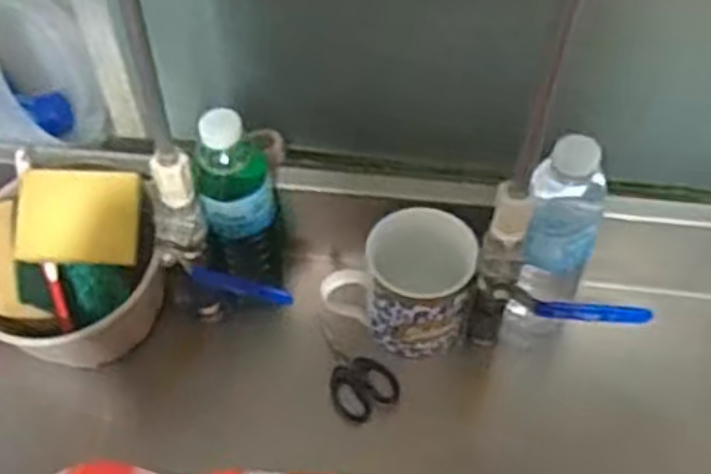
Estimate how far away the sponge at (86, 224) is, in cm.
74.3
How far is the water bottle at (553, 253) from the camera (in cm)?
71.9
